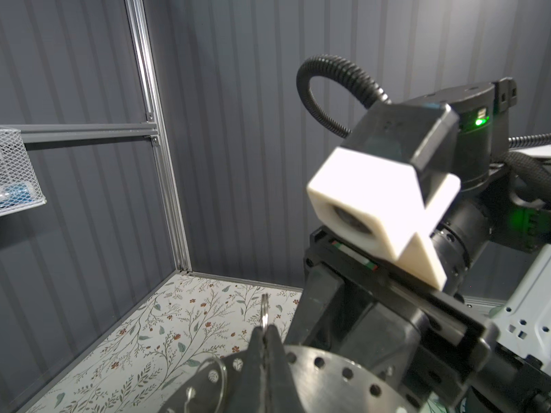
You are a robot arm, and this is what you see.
If you measured from the camera, how much farther would the surface at (123,280) be than the surface at (376,369)?
[A] 52.3 cm
[B] 11.5 cm
[C] 111.6 cm
[D] 24.5 cm
A
what is distance between the surface at (390,362) and the surface at (485,359)
[A] 2.0 cm
[B] 4.1 cm
B
Along the viewing direction, how far away is the surface at (363,75)?
[A] 5.0 cm
[B] 10.4 cm
B
